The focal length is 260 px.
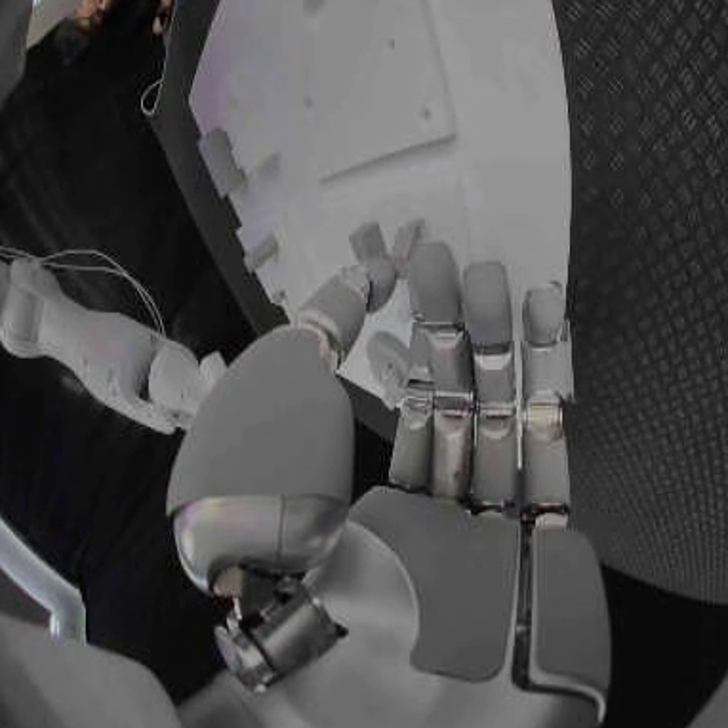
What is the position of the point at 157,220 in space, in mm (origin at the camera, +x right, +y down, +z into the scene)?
(-602, -315, 569)

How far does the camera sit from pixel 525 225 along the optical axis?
9.9 centimetres

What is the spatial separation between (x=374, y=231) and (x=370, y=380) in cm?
19.4

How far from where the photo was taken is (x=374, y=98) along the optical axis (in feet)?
0.331

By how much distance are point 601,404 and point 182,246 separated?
0.962 metres

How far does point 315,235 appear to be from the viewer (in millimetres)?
210

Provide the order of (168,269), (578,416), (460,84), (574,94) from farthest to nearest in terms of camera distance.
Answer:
(168,269) > (578,416) > (460,84) > (574,94)

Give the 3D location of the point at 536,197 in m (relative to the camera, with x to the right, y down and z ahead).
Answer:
(0.074, -0.057, 0.088)

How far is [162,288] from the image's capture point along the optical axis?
71.9 centimetres

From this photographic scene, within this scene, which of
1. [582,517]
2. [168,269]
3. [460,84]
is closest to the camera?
[460,84]

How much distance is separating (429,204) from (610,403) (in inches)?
5.78

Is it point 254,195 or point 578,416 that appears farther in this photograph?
point 254,195

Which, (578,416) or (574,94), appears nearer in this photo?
(574,94)

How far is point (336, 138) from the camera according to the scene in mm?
131

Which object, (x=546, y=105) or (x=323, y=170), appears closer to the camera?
(x=546, y=105)

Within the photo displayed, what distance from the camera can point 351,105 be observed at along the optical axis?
0.111 m

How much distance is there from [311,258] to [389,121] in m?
0.145

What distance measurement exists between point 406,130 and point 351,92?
0.037 metres

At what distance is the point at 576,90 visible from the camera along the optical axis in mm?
54

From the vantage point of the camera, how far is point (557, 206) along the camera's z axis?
0.274 ft

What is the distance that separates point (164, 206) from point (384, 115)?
775mm

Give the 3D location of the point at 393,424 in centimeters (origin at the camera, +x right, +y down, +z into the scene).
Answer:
(4.3, 7.1, 37.9)

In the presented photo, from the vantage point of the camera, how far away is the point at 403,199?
13.0cm
